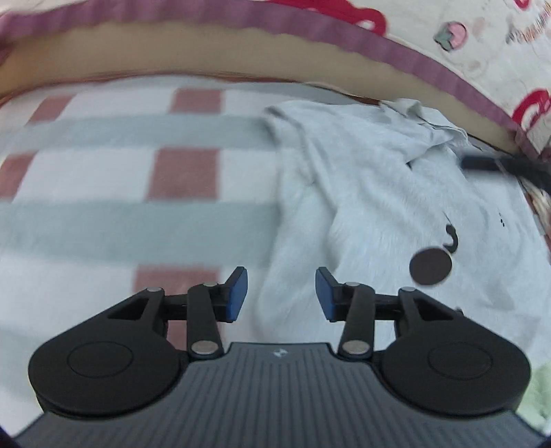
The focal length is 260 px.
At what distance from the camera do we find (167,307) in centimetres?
9.3

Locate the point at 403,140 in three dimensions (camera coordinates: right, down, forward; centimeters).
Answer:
(15.9, -10.0, 28.6)

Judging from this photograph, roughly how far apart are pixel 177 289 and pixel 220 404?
15.1cm

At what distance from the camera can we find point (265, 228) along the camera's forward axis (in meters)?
0.22

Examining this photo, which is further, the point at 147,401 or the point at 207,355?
the point at 207,355

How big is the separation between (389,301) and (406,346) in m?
0.04

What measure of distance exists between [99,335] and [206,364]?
34mm

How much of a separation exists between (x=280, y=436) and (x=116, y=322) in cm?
5.9

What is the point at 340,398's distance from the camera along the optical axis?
42 mm

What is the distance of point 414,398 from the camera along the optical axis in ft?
0.12

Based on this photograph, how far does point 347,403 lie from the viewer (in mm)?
40

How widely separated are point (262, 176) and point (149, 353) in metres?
0.21

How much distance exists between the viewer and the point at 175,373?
0.159 ft

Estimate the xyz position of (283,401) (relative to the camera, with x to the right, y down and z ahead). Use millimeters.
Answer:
(1, 36, 42)

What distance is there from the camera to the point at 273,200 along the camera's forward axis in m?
0.24

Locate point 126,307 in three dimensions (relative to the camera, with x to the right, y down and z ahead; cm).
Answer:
(-5.6, 3.2, 8.0)

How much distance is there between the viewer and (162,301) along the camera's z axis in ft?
0.29

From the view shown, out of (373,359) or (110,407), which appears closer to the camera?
(110,407)

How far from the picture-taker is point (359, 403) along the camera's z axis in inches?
1.58

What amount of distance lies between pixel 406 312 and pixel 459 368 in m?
0.04

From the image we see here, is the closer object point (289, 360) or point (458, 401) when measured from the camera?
point (458, 401)
